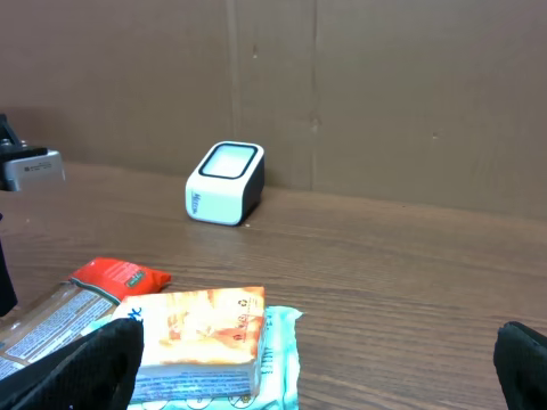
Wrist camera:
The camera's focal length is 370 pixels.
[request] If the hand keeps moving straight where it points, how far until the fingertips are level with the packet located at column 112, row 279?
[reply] The approach depth from the fingertips to the packet located at column 112, row 279 is about 22.2cm.
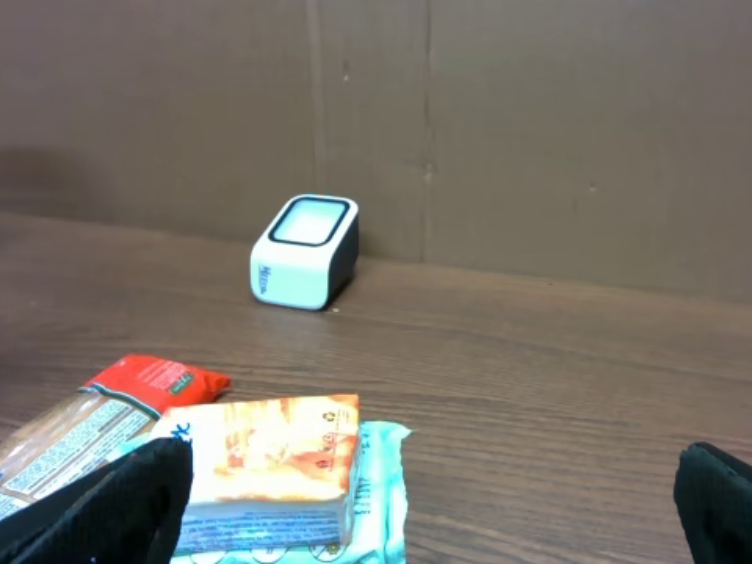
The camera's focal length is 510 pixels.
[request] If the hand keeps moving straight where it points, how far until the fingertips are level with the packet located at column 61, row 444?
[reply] The approach depth from the fingertips to the packet located at column 61, row 444 is about 16.3cm.
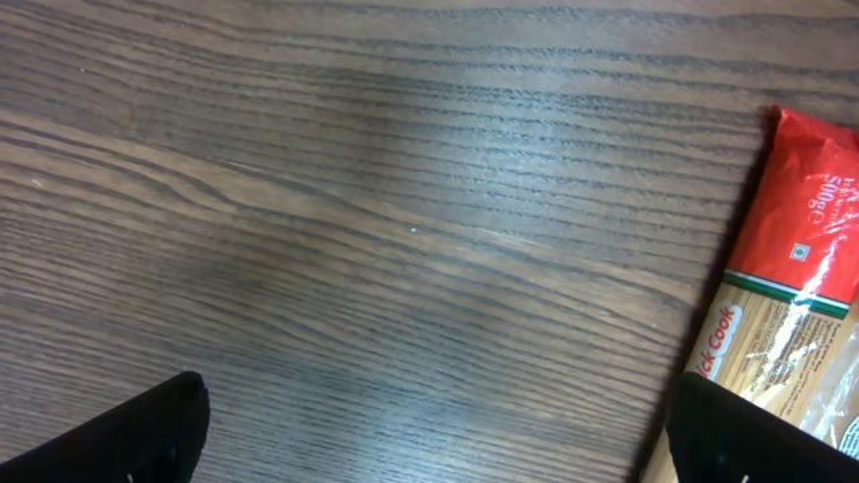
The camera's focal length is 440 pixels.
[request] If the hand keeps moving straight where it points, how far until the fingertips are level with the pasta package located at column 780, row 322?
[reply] The approach depth from the fingertips to the pasta package located at column 780, row 322 is about 6.5cm.
